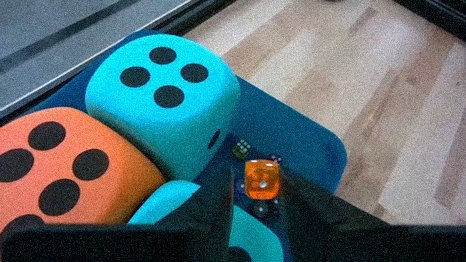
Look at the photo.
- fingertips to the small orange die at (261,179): Right by 0.2 centimeters, down by 0.1 centimeters and back by 0.3 centimeters.
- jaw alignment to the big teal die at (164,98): Left by 5.1 centimeters and up by 2.8 centimeters.
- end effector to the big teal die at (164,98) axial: 3.8 centimeters.
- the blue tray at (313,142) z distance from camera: 17.8 centimeters.
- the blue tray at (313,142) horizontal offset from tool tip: Right by 4.9 centimeters.
